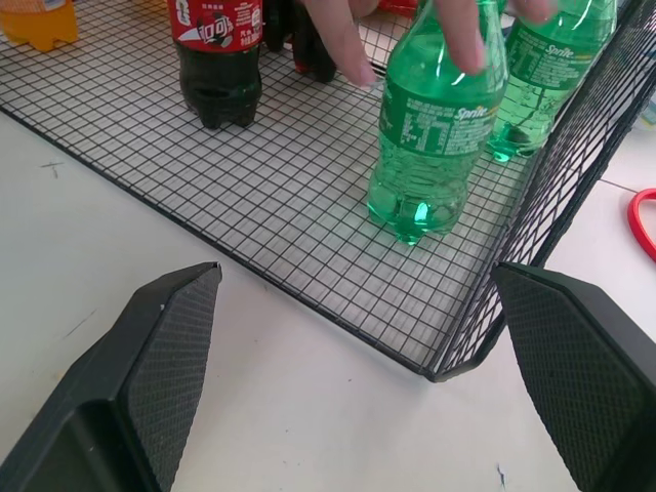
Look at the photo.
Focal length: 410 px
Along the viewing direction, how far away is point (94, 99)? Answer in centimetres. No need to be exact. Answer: about 33 centimetres
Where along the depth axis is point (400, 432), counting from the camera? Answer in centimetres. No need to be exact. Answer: about 20 centimetres
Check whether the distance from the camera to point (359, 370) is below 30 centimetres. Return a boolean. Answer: true
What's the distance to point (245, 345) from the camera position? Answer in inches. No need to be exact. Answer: about 9 inches
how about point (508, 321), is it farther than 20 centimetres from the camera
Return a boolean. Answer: false
